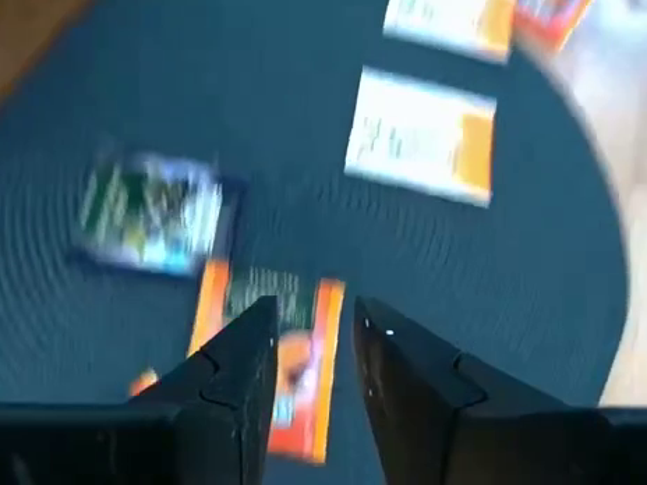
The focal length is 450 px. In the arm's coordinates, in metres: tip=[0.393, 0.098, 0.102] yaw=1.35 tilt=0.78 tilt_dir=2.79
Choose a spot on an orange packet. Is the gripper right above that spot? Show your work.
Orange packet: at (306, 381)
Spot straight below the gripper: (272, 376)
Offset right in the image ~ 0.015 m
Offset up in the image ~ -0.002 m
Image right, in the arm's axes = (cos(yaw), sin(yaw)) = (cos(1.35), sin(1.35)) = (0.219, 0.976)
Image up, in the arm's axes = (-sin(yaw), cos(yaw)) = (-0.976, 0.219)
Move = offset right * image right + offset up * image up = 0.015 * (0.219, 0.976) + (-0.002) * (-0.976, 0.219) = (0.005, 0.014) m
New position = tip + move = (0.393, 0.098) + (0.005, 0.014) = (0.398, 0.112) m
Length of the move = sqrt(0.005**2 + 0.014**2) = 0.015 m
Lined up (within 0.02 m)? 0.015 < 0.02, so yes
